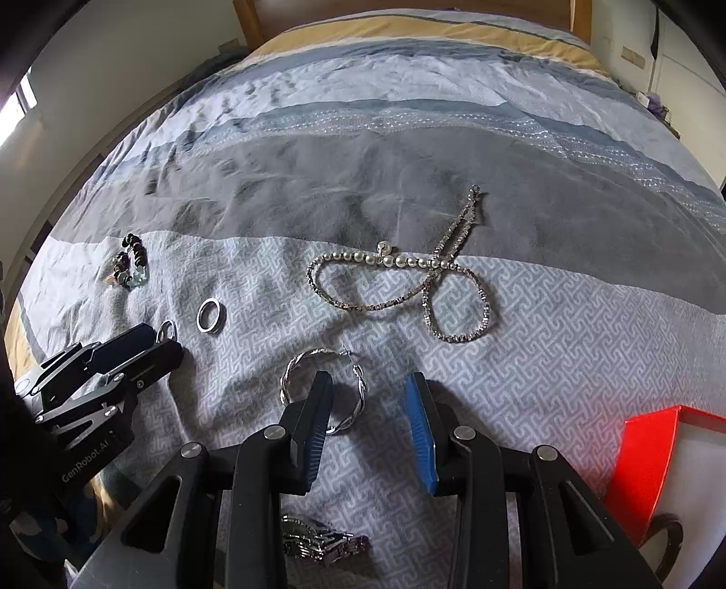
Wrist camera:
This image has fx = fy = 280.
How far back is point x=489, y=160 relative to point x=454, y=269, as seen by the camera?
4.4 centimetres.

If I'm looking through this camera, how far away is point x=325, y=511?
9.2 centimetres.

Hey, which is nearer the camera, point x=283, y=475 or point x=201, y=171?
Point x=283, y=475.

Which of point x=400, y=200 or point x=566, y=114 is the shorter distance from the camera?
Point x=400, y=200.

How far is point x=454, y=269 from point x=400, y=200?
6.1 centimetres.

What's the length of the vector from point x=201, y=171 to point x=566, y=114?
45.2 centimetres.

